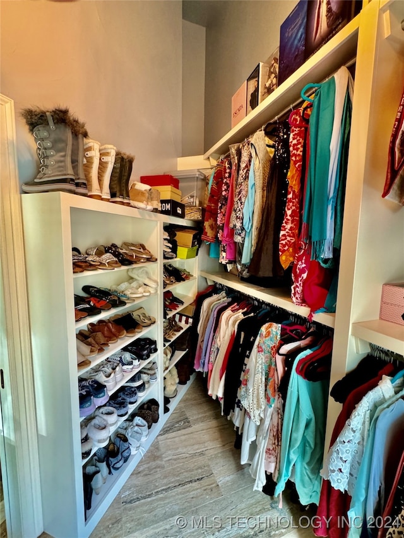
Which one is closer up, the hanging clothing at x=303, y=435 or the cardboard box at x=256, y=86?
hanging clothing
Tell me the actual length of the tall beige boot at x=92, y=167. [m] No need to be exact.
0.3
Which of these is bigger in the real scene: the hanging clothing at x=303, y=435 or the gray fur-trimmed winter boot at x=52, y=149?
hanging clothing
